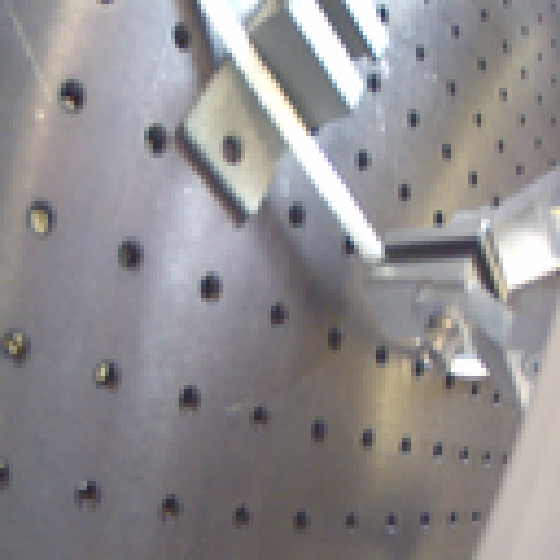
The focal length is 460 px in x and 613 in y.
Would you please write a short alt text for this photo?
Metal brackets and plates on a shiny surface with a grid of holes.
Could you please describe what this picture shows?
The picture shows a tilted close view of a shiny metal surface covered in a grid of round holes, with several metal plates and brackets on it and a pale, blurry shape in the lower right corner.
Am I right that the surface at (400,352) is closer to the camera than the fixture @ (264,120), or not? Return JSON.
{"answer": false}
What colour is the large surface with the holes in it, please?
The surface is a metallic grey.
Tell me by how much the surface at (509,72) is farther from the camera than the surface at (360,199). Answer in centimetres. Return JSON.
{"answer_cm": 7.2}
